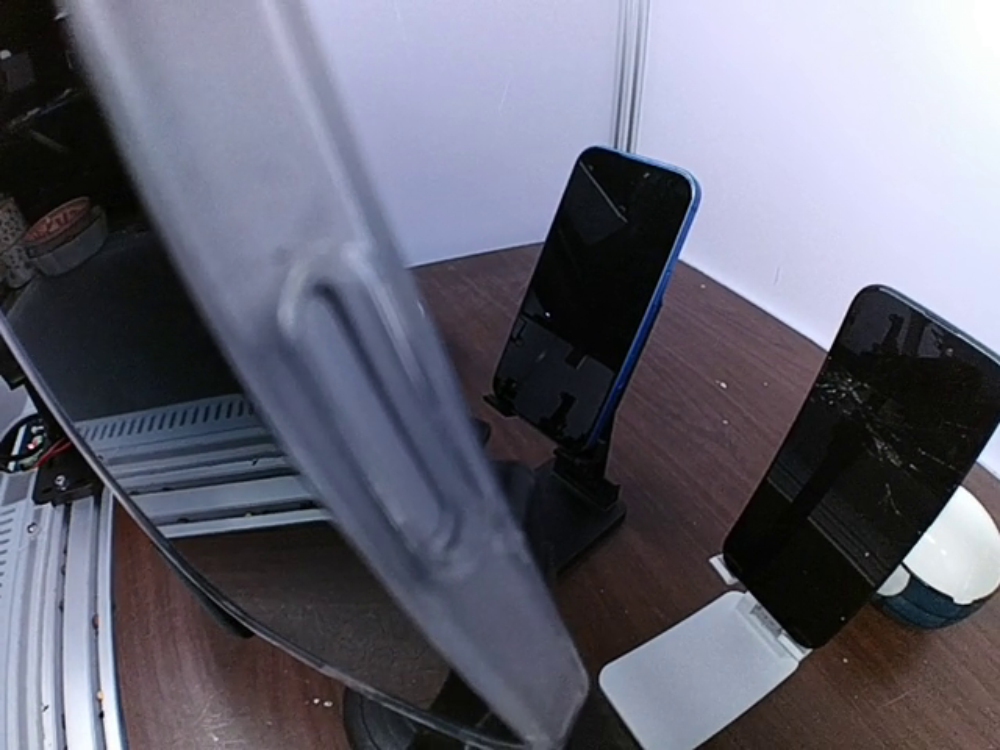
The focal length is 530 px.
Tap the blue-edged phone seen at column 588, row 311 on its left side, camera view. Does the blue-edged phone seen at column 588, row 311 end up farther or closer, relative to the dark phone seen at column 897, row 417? Closer.
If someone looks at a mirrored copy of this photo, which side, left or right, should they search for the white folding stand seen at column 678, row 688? Left.
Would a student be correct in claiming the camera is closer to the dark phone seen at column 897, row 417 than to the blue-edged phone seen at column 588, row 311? Yes.
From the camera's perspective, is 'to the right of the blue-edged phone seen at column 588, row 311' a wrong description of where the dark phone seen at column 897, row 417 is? No.
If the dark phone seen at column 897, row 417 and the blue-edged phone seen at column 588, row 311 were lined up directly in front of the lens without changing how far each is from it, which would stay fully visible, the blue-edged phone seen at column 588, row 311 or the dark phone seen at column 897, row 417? The dark phone.
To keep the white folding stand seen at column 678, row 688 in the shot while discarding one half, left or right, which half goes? Left.
